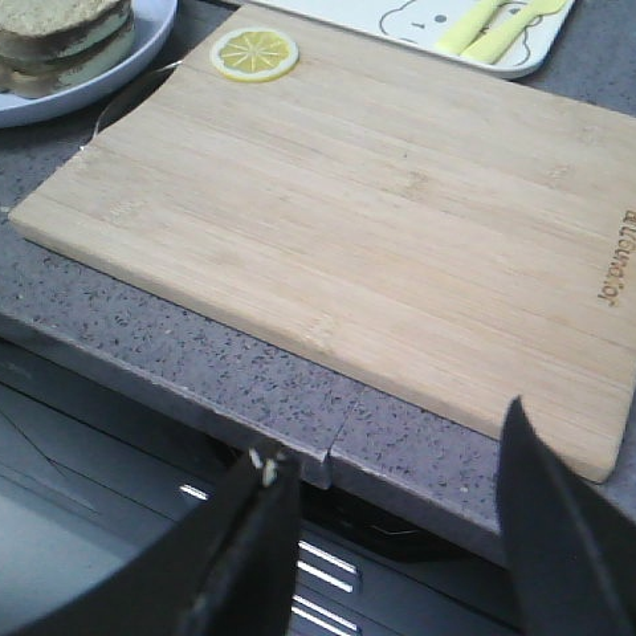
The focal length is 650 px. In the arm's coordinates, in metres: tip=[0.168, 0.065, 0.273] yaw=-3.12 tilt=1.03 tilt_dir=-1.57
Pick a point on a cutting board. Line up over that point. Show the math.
Cutting board: at (448, 232)
Spot straight below the gripper: below the image
Error right in the image ≈ 0.035 m
Error up in the image ≈ 0.198 m
Image right, in the arm's axes = (cos(yaw), sin(yaw)) = (cos(-3.12), sin(-3.12)) = (-1.000, -0.022)
Image up, in the arm's axes = (-sin(yaw), cos(yaw)) = (0.022, -1.000)
Move = error right · image right + error up · image up = 0.035 · (-1.000, -0.022) + 0.198 · (0.022, -1.000) = (-0.031, -0.199) m
Target = tip + move = (0.168, 0.065) + (-0.031, -0.199) = (0.137, -0.134) m
Length of the move = √((-0.031)² + (-0.199)²) = 0.201 m
Lined up before moving (within 0.02 m)? 0.201 ≥ 0.02, so no
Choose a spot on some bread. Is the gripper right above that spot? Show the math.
Bread: at (24, 47)
Spot straight below the gripper: below the image
Error right in the image ≈ -0.214 m
Error up in the image ≈ 0.320 m
Image right, in the arm's axes = (cos(yaw), sin(yaw)) = (cos(-3.12), sin(-3.12)) = (-1.000, -0.022)
Image up, in the arm's axes = (-sin(yaw), cos(yaw)) = (0.022, -1.000)
Move = error right · image right + error up · image up = -0.214 · (-1.000, -0.022) + 0.320 · (0.022, -1.000) = (0.221, -0.315) m
Target = tip + move = (0.168, 0.065) + (0.221, -0.315) = (0.389, -0.250) m
Length of the move = √(0.221² + (-0.315)²) = 0.385 m
Lined up (within 0.02 m)? 0.385 ≥ 0.02, so no
